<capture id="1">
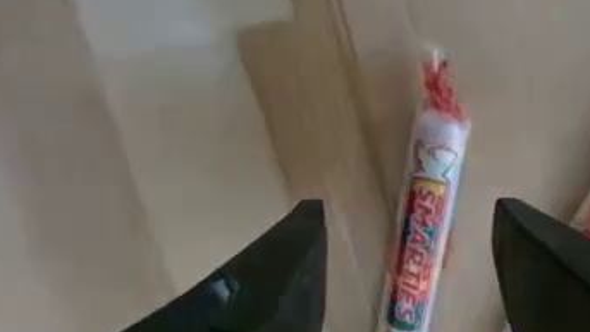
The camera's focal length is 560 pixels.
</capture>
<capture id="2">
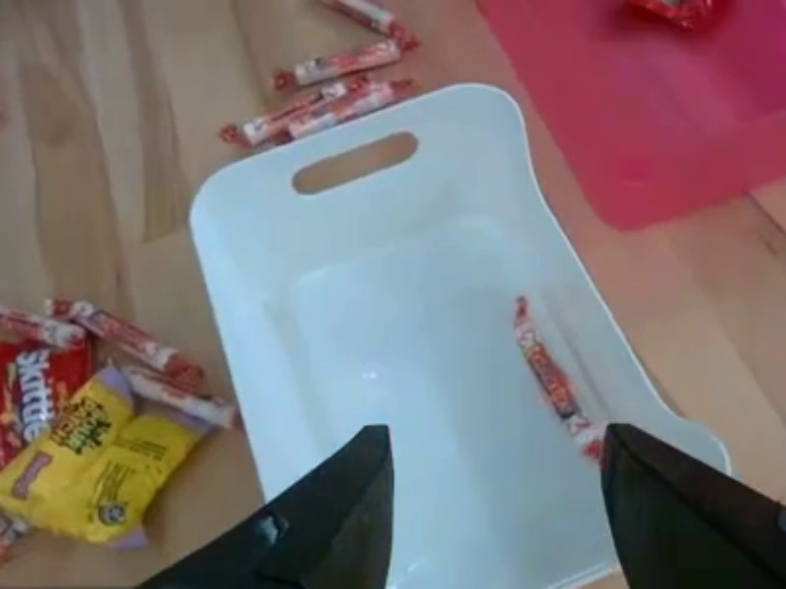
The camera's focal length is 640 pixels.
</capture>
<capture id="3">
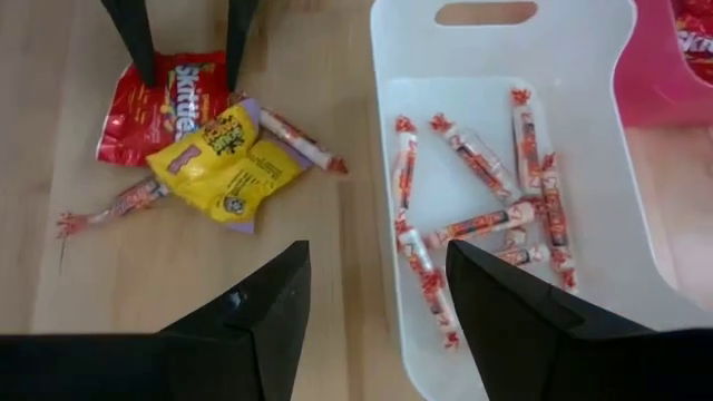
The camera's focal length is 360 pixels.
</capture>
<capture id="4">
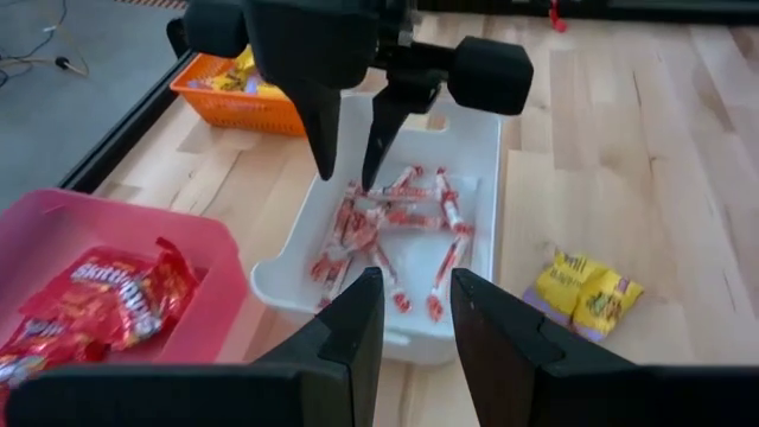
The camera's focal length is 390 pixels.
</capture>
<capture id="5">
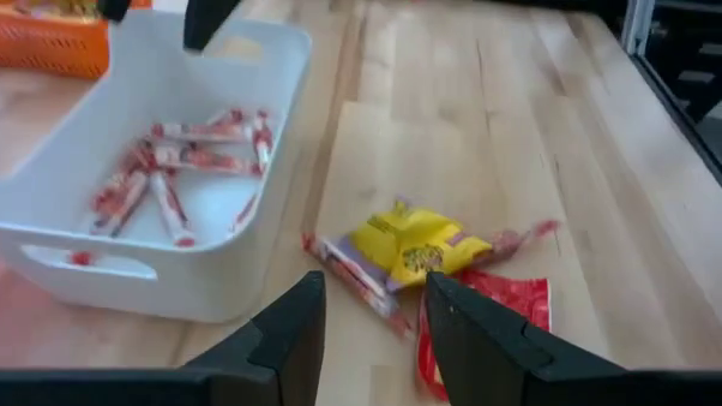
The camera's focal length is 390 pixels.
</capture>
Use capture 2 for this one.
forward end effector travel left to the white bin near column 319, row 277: 21.7 cm
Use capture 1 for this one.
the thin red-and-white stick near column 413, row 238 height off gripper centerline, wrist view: 0.9 cm down
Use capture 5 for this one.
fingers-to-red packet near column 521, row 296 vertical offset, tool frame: 6.5 cm down
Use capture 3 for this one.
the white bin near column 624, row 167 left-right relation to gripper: right
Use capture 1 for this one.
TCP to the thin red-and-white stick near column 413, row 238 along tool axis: 1.3 cm
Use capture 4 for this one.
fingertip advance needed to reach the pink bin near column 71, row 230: 20.4 cm
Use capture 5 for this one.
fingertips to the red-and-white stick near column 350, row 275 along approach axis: 10.6 cm
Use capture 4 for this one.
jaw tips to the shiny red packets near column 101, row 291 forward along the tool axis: 16.3 cm
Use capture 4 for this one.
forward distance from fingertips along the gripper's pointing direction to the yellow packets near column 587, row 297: 13.4 cm
